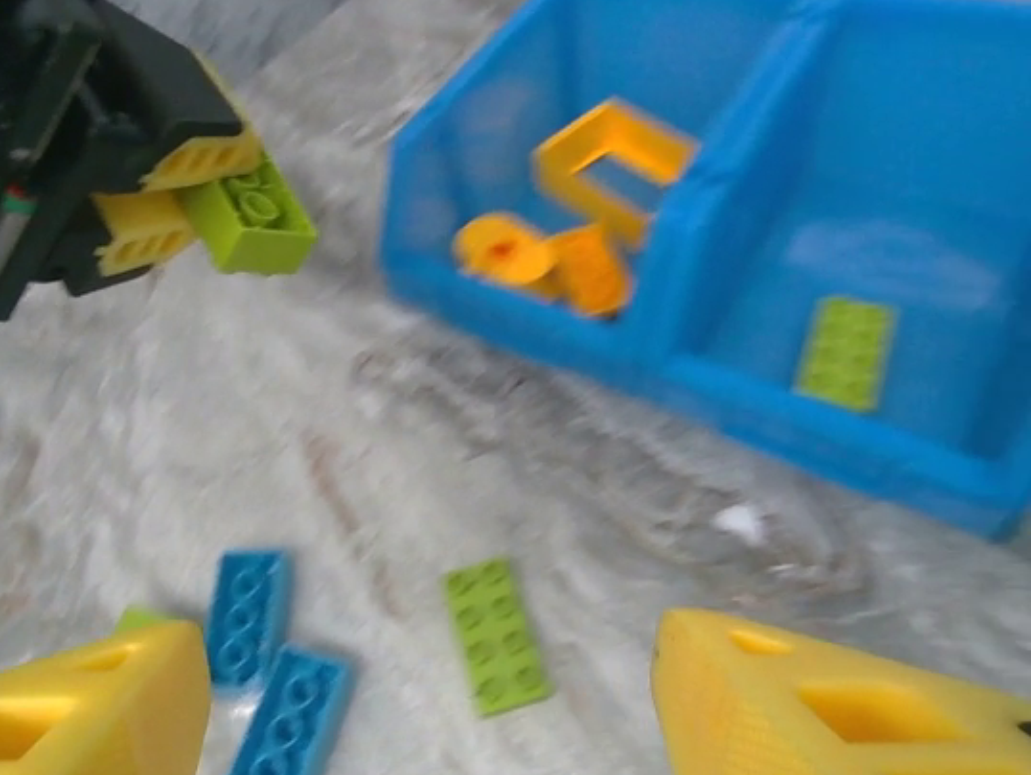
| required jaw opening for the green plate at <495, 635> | 0.032 m |
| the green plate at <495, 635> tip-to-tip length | 0.063 m |
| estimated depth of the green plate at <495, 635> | 0.325 m |
